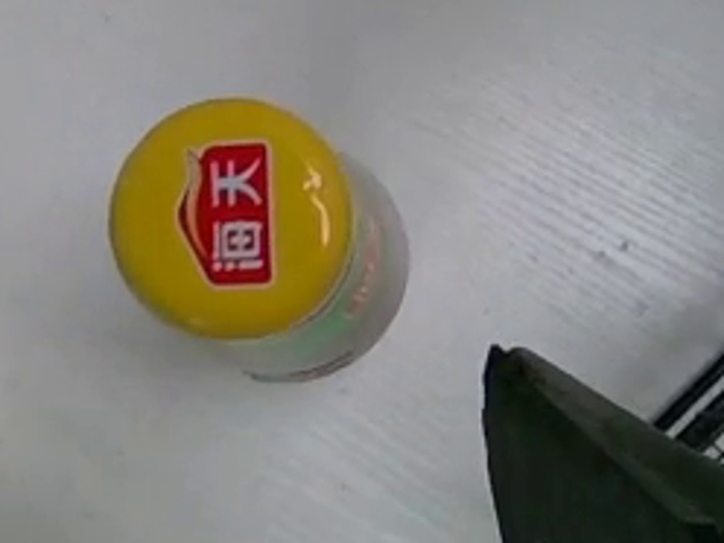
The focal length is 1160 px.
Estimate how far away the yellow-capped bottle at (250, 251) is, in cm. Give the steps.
Real size ~ 3.1 cm
Opposite edges: (192, 330), (330, 146)
Size in pixels = sqrt((330 - 192)**2 + (330 - 146)**2) = 230 px
Depth = focal length * real size / size in pixels = 1160 * 3.1 / 230 = 15.6 cm
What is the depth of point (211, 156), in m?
0.153
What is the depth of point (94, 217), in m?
0.348
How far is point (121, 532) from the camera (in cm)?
33.9
